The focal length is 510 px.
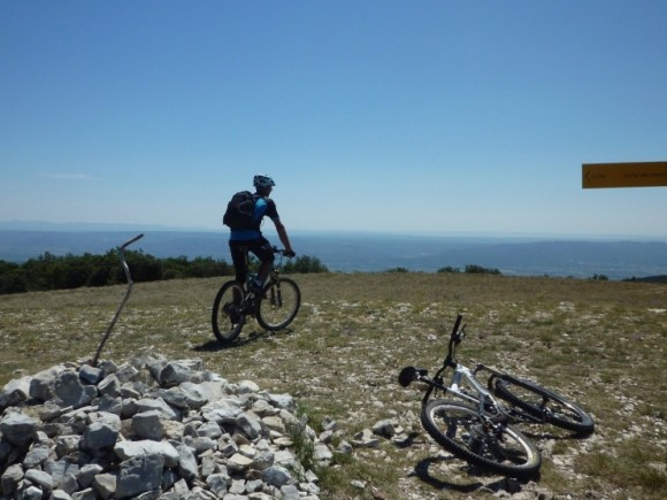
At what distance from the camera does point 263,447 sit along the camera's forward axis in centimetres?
481

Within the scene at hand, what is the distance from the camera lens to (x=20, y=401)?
5.05 metres

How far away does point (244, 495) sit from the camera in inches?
164

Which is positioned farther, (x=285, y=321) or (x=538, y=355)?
(x=285, y=321)

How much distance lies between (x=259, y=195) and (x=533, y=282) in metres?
14.6

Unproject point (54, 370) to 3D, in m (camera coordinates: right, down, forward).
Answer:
(-3.00, 1.30, 5.43)

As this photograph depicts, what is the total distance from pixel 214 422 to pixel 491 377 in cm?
366

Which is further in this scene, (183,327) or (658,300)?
(658,300)

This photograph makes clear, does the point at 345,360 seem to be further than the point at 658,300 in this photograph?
No

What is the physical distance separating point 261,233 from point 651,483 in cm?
722

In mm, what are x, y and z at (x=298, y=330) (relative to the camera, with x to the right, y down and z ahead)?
(-759, 1749, 10912)

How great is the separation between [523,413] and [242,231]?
591 centimetres

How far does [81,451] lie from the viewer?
4311 millimetres

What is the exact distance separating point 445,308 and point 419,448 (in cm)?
798

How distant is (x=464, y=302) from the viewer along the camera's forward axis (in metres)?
14.2

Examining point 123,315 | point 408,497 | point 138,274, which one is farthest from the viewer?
point 138,274

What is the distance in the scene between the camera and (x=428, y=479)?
4760 mm

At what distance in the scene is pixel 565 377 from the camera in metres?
7.93

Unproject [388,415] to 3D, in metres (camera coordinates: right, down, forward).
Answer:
(0.67, 2.05, 6.24)

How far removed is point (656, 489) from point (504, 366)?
13.0 feet

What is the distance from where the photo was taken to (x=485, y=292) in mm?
17075

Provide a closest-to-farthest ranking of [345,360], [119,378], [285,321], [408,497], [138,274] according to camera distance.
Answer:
1. [408,497]
2. [119,378]
3. [345,360]
4. [285,321]
5. [138,274]

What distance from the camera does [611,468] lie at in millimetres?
4905
